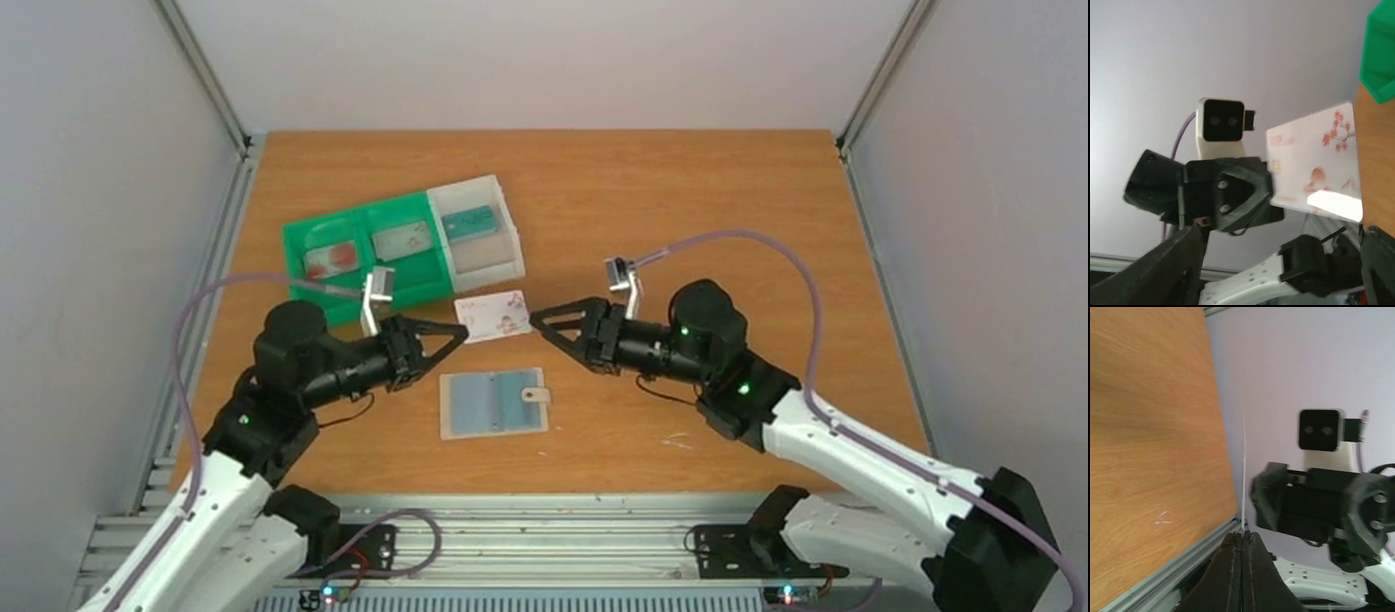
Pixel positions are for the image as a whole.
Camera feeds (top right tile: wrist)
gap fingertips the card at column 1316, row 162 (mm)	50
